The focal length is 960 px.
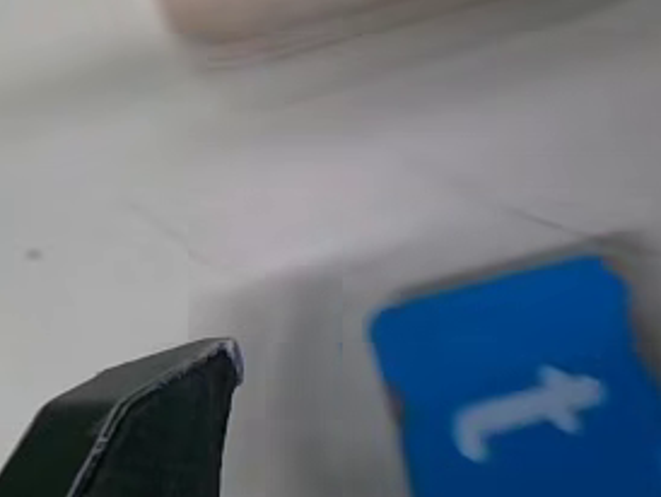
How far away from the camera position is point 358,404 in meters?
0.128

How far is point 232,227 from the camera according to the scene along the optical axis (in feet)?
0.460

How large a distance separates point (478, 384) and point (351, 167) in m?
0.043

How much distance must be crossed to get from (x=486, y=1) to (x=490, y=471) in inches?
2.89

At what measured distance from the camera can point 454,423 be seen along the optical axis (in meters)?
0.109

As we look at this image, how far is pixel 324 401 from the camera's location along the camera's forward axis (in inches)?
5.07

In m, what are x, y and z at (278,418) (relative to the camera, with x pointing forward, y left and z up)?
(0.129, 0.007, -0.023)

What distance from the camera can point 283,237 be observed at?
0.138 metres

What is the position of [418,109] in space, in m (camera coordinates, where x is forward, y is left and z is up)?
(0.141, -0.013, 0.020)

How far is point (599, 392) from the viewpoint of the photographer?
0.107 meters

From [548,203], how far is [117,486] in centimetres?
7.9

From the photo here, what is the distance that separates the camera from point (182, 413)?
89mm

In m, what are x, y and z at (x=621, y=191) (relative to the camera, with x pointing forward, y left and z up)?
(0.131, -0.041, 0.008)

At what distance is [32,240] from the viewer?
0.470ft

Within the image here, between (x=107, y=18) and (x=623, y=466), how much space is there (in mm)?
100

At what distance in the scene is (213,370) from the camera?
0.326 ft
